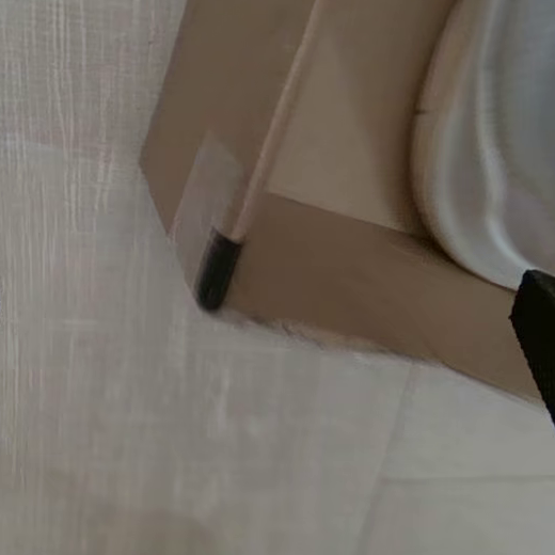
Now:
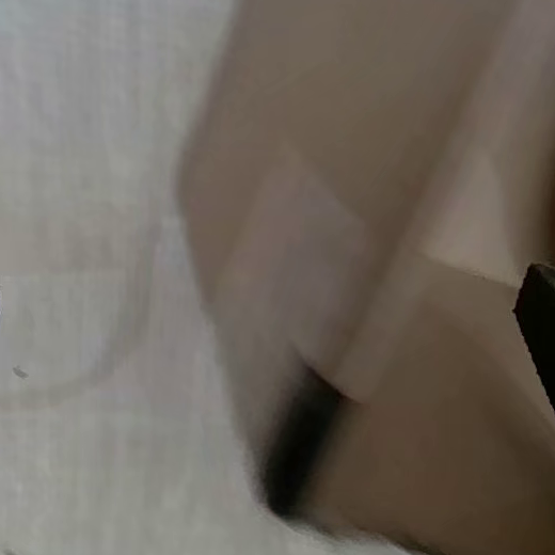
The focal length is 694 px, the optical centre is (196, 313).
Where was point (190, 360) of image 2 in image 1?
[123, 274]
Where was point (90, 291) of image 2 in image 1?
[45, 220]
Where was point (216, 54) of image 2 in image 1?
[133, 42]
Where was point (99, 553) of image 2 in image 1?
[57, 438]
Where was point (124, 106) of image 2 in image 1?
[68, 79]
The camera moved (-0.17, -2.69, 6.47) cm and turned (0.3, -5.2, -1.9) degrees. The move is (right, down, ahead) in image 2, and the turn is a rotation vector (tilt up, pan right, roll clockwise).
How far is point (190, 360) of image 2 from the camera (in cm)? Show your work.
In image 1: (123, 274)
Lens distortion: small
With the camera's turn undone = (123, 274) rotated by (-0.3, 5.2, 1.9) degrees = (188, 276)
Parallax in y = 276 − 360 = -84 px
Pixels from centre = 276 − 313 = -37 px
Depth = (focal length × move down − pixels from centre × move ahead) / parallax = (694 × (-2.69) − (-37) × 6.47) / (-84) = (-1866.86 − (-239.39)) / (-84) = -1627.47 / (-84) = 19.4 cm
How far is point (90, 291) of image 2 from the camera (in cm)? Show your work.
In image 1: (45, 220)
Lens distortion: small
With the camera's turn undone = (45, 220) rotated by (-0.3, 5.2, 1.9) degrees = (113, 221)
Parallax in y = 221 − 291 = -70 px
Pixels from centre = 221 − 313 = -92 px
Depth = (focal length × move down − pixels from centre × move ahead) / parallax = (694 × (-2.69) − (-92) × 6.47) / (-70) = (-1866.86 − (-595.24)) / (-70) = -1271.62 / (-70) = 18.2 cm
